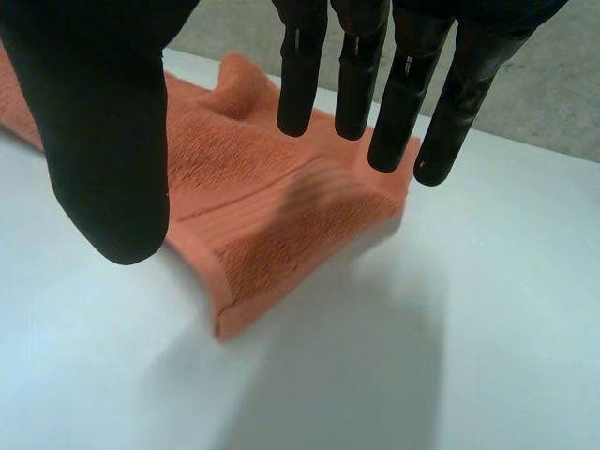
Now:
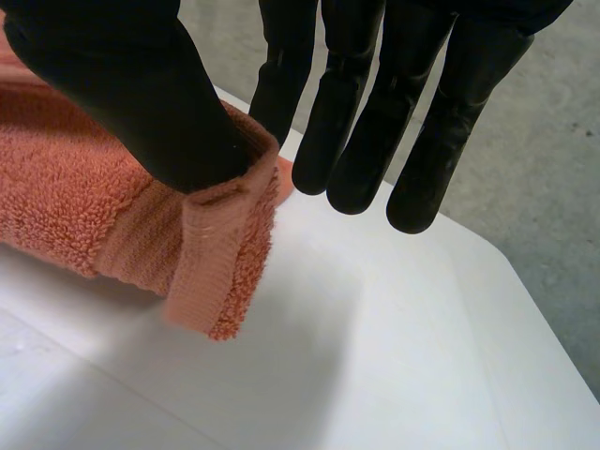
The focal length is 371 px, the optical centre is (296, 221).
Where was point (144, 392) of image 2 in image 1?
[395, 304]
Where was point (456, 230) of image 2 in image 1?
[580, 165]
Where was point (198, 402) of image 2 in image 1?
[430, 309]
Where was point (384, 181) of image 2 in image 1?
[491, 134]
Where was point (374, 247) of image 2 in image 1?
[508, 193]
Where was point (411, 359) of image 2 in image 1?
[576, 274]
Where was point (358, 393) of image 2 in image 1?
[541, 299]
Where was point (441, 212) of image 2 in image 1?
[558, 151]
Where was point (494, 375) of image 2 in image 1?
out of view
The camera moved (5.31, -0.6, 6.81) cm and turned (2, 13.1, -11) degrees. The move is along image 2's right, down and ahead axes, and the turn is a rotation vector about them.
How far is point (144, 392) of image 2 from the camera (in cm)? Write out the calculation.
Same point in image 1: (395, 304)
Lens distortion: small
With the camera's turn undone = (395, 304) rotated by (-2, -13.1, 11) degrees = (291, 324)
Parallax in x = 291 - 144 = 147 px
Pixels from centre = 291 - 296 = -5 px
Depth = (focal length * move right - pixels from centre * move ahead) / parallax = (371 * 5.31 - (-5) * 6.81) / 147 = (1970.01 - (-34.05)) / 147 = 2004.06 / 147 = 13.6 cm
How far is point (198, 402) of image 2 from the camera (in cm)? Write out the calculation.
Same point in image 1: (430, 309)
Lens distortion: small
With the camera's turn undone = (430, 309) rotated by (-2, -13.1, 11) degrees = (322, 333)
Parallax in x = 322 - 198 = 124 px
Pixels from centre = 322 - 296 = 26 px
Depth = (focal length * move right - pixels from centre * move ahead) / parallax = (371 * 5.31 - 26 * 6.81) / 124 = (1970.01 - 177.06) / 124 = 1792.95 / 124 = 14.5 cm
